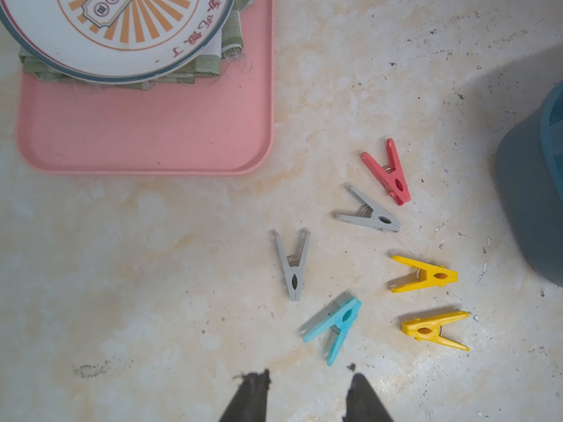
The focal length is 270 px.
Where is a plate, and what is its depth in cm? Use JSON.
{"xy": [114, 26], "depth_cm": 23.5}
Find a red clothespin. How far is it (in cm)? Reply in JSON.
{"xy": [389, 176], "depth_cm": 23.3}
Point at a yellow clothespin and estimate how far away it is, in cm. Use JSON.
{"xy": [424, 329], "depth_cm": 23.0}
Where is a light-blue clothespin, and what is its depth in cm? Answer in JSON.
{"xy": [340, 319], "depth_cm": 22.1}
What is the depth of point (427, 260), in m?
0.24
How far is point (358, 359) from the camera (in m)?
0.23
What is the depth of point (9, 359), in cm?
22.4
